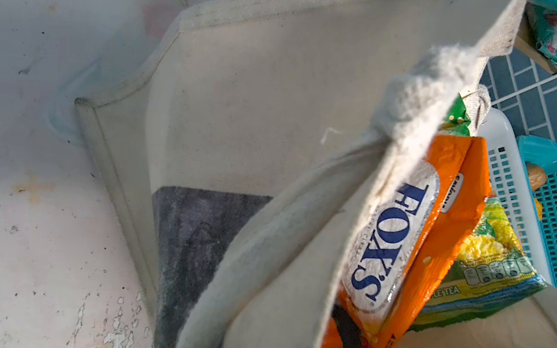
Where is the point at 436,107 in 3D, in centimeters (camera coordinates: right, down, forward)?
(3.2, -1.2, 6.5)

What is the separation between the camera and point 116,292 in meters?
0.253

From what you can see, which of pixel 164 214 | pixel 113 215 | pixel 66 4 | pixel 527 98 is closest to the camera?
pixel 164 214

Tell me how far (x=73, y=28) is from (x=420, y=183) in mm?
307

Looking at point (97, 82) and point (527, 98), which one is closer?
point (97, 82)

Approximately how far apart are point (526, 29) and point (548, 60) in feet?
0.201

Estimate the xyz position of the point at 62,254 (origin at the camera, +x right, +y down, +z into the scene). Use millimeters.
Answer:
(-165, 58, 241)

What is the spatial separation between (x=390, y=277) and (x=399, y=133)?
0.144 metres

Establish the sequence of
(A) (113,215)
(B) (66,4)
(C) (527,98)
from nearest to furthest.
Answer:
(A) (113,215) → (B) (66,4) → (C) (527,98)

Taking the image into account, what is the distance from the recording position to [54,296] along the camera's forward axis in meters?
0.232

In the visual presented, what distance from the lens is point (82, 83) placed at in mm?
280

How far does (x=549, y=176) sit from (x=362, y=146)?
83.0 cm

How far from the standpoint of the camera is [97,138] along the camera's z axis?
270 millimetres

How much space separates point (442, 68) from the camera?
0.066 m

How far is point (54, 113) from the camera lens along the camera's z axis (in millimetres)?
263

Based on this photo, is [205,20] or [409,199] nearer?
[205,20]

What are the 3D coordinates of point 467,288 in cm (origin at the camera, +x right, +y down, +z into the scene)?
(12.9, 7.4, 20.9)

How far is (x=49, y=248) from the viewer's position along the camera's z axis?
23.8 cm

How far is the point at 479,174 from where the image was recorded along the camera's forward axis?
164mm

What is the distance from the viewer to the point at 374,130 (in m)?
0.066

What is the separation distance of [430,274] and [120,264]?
9.21 inches

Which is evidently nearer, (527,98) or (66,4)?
(66,4)

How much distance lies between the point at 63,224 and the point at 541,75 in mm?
913
